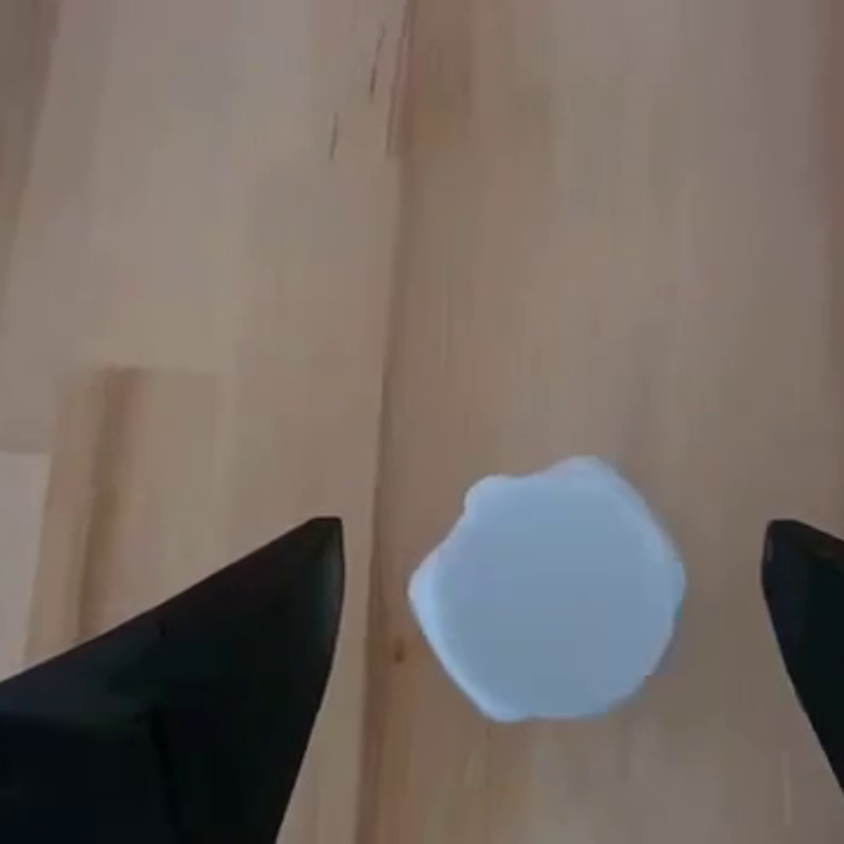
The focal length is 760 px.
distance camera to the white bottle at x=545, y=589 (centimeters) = 12
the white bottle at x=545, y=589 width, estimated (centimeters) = 4
